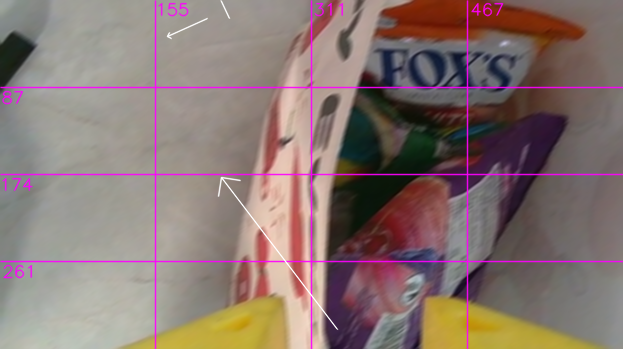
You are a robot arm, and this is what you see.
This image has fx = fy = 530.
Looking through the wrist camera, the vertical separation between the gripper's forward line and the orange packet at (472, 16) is 0.5 inches up.
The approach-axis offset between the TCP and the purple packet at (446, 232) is 3.6 inches.
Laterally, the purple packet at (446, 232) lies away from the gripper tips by 1.4 inches to the right.
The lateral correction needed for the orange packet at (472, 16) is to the right.
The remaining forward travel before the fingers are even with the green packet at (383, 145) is 6.1 inches.
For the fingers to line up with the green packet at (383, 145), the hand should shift 0.6 inches to the right.
